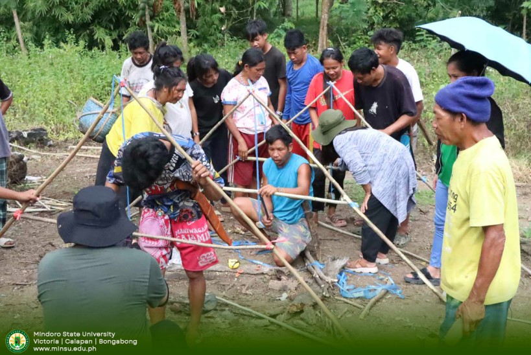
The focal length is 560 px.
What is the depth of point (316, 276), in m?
4.180
